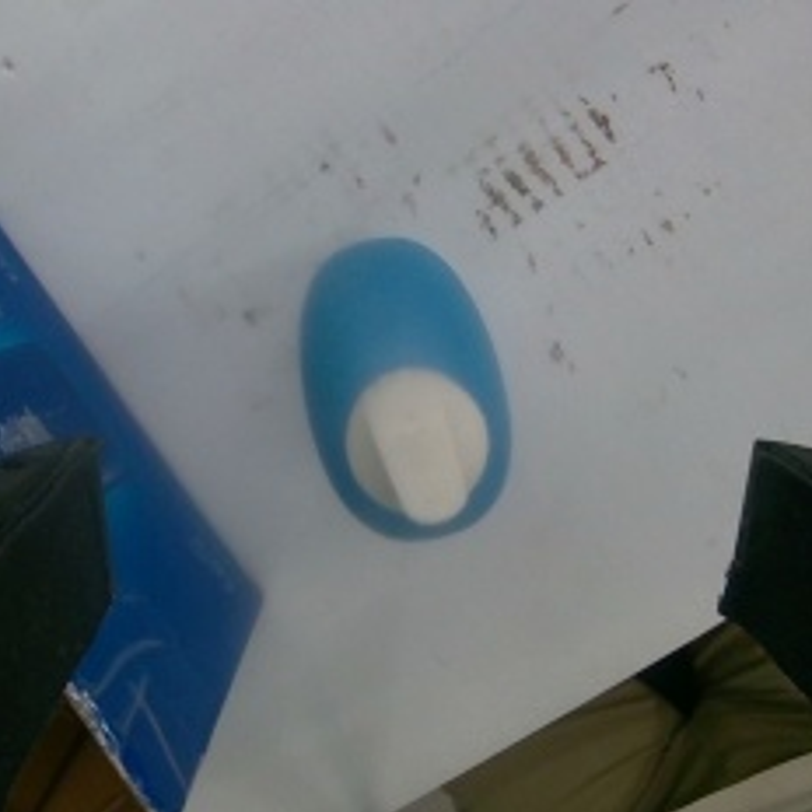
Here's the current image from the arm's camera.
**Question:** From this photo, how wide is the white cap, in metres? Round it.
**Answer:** 0.03 metres

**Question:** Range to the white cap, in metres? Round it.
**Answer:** 0.17 metres

